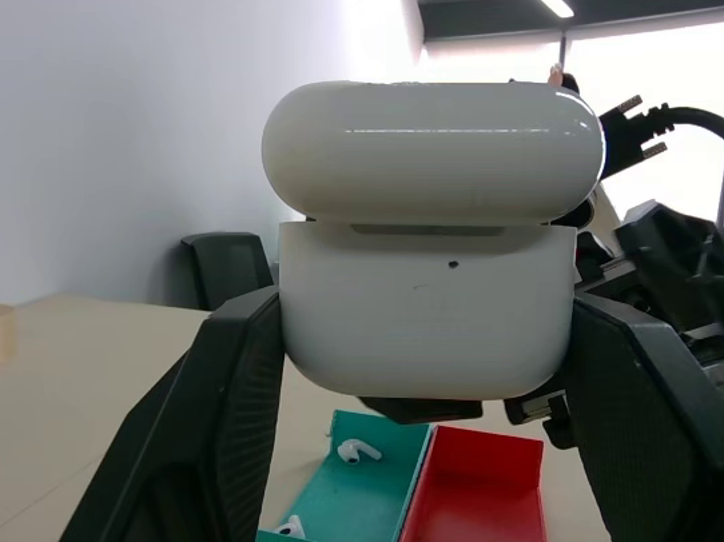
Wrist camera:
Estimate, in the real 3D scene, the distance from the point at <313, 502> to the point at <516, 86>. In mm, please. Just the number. 340
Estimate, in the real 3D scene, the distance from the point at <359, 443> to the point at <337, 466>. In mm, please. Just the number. 24
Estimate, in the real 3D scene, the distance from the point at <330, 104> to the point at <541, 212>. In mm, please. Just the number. 35
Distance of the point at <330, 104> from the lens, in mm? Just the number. 76
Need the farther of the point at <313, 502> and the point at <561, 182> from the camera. point at <313, 502>
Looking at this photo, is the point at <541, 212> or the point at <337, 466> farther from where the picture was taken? point at <337, 466>
